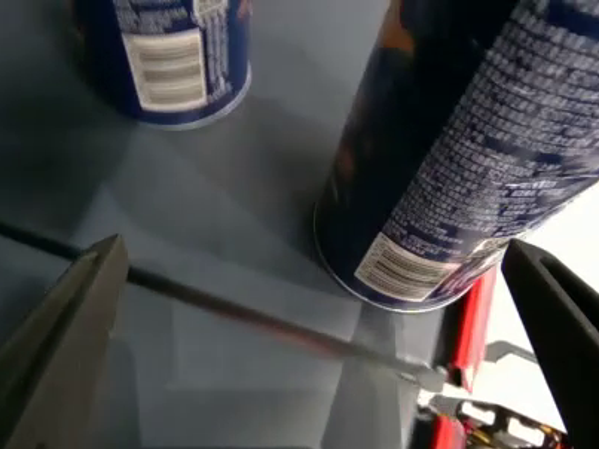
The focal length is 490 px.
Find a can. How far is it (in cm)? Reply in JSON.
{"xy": [165, 46], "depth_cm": 16.0}
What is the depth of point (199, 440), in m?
0.156
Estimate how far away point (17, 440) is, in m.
0.073
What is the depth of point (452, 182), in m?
0.110
